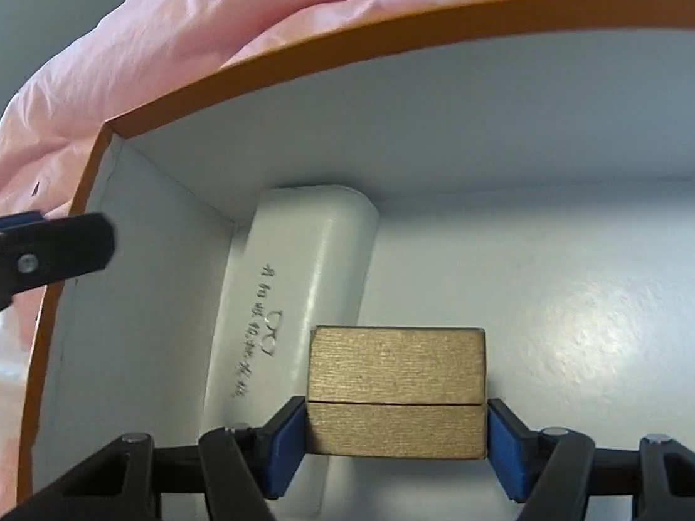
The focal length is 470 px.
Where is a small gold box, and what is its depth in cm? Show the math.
Position in the image: (386, 390)
Opposite edges: (308, 391), (485, 394)
Size in the image = √((485 − 308)² + (394 − 391)²) = 177 px
Real size ≈ 5.2 cm
Distance = focal length × real size / size in the image = 470 × 5.2 / 177 = 13.8 cm
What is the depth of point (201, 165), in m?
0.217
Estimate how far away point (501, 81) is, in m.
0.152
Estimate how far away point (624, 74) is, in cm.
13.8
